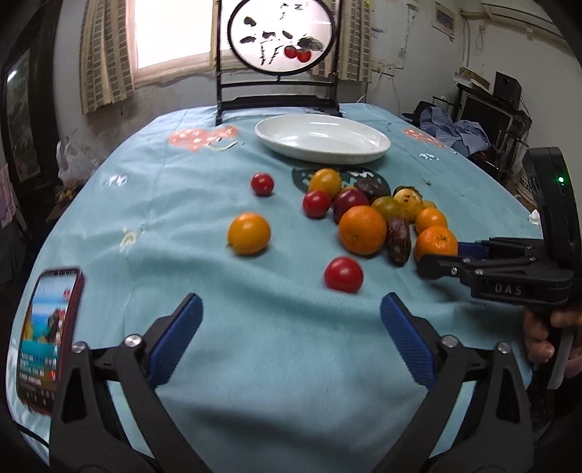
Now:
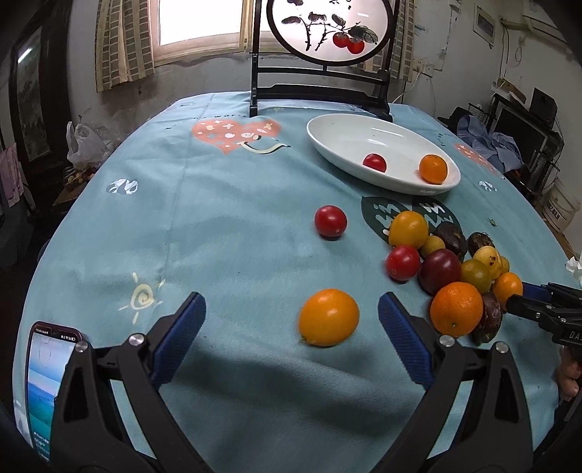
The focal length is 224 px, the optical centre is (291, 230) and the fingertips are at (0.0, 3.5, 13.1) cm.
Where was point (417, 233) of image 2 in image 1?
[330, 183]
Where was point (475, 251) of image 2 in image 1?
[394, 196]
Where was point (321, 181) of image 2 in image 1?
[262, 163]
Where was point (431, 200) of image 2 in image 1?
[361, 168]
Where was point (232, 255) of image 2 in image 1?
[192, 210]
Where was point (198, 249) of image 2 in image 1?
[169, 210]
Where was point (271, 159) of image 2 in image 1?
[227, 153]
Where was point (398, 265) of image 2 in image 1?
[309, 203]
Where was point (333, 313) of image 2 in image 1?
[248, 226]
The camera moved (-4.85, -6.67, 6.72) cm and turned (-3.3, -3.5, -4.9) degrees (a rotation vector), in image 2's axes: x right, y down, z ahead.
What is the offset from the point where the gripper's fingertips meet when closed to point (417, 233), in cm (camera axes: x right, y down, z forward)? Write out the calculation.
Match in image 1: (330, 183)
Lens distortion: too large to triangulate
Depth ≈ 17.7 cm
Right of the camera ≈ 11.3 cm
Down from the camera ≈ 0.3 cm
From the fingertips = (right, down, depth) - fingertips = (11.3, 0.3, 17.7) - (0.0, 3.5, 13.1) = (11.3, -3.2, 4.6) cm
Would closing now pinch that exact spot? no
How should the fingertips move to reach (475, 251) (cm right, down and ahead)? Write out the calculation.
Match in image 1: (394, 196)
Lens distortion: too large to triangulate
Depth ≈ 18.9 cm
Right of the camera ≈ 21.0 cm
Down from the camera ≈ 2.4 cm
From the fingertips = (right, down, depth) - fingertips = (21.0, 2.4, 18.9) - (0.0, 3.5, 13.1) = (21.0, -1.1, 5.8) cm
Would closing now pinch that exact spot? no
